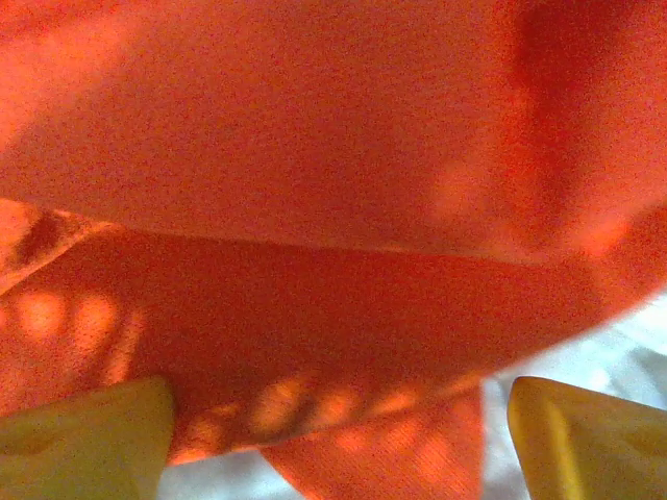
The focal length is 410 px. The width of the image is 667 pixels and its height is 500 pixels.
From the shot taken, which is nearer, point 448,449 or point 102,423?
point 102,423

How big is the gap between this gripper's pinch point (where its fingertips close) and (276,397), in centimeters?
1.5

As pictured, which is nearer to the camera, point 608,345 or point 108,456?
point 108,456

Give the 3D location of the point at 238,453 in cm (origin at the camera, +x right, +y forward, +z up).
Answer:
(-2.6, 10.8, -5.5)

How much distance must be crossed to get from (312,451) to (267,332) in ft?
0.13

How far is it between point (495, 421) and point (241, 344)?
0.293ft

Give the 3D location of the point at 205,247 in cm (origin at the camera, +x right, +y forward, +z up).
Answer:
(-3.0, 9.6, 0.0)

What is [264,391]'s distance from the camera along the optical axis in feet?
0.32

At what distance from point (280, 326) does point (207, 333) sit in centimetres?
1.7

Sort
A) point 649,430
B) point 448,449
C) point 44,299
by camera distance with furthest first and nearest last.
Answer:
point 448,449 > point 44,299 > point 649,430

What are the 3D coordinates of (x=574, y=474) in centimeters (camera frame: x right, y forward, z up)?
(4.2, 6.9, -3.9)

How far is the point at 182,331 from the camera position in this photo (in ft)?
0.32

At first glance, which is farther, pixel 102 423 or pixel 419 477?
pixel 419 477

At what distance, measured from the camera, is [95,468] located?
66mm

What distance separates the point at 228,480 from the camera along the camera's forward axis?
0.353ft

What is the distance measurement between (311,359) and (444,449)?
51 mm

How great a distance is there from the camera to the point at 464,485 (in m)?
0.12

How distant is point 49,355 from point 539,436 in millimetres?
110

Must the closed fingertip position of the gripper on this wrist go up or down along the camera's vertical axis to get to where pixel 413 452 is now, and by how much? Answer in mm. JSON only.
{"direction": "down", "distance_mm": 23}

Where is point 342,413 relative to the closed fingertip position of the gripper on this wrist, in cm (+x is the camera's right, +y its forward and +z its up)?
(0.1, 0.4, -0.5)

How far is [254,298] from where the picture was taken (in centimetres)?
9.7

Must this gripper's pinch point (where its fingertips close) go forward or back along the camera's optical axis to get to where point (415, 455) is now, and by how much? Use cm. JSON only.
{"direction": "forward", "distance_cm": 2.0}

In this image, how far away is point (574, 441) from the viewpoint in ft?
0.23

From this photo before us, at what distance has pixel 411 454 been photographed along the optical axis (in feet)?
0.37

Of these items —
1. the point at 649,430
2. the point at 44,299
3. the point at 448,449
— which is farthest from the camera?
the point at 448,449

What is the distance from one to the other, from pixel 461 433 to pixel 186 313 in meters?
0.08

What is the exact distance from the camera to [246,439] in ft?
0.32
